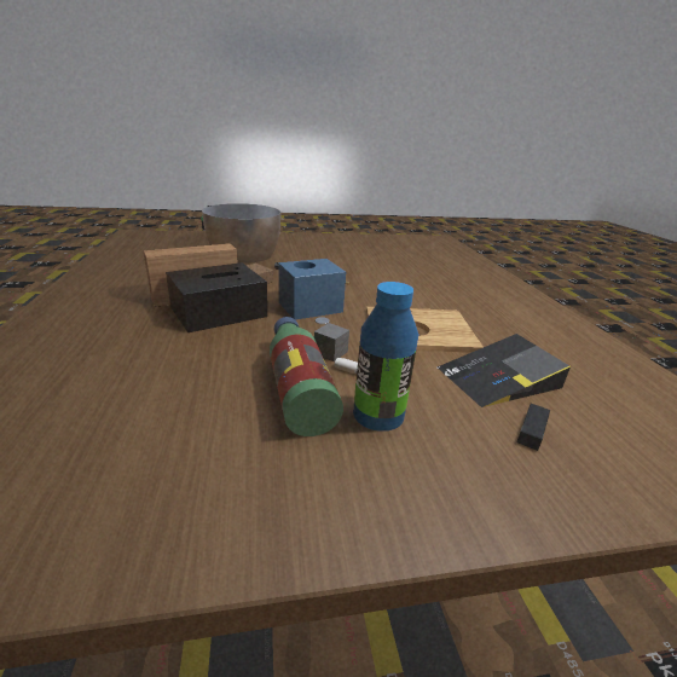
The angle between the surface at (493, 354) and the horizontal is 14 degrees.
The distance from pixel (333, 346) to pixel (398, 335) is 14.9 cm.
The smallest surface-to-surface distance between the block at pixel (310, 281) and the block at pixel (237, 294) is 3.1 cm.
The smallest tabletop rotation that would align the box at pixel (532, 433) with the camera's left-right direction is 58 degrees.
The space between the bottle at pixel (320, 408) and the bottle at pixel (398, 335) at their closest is 1.8 cm.
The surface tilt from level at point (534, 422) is 0 degrees.
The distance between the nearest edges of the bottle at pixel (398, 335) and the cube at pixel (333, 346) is 7.8 cm.
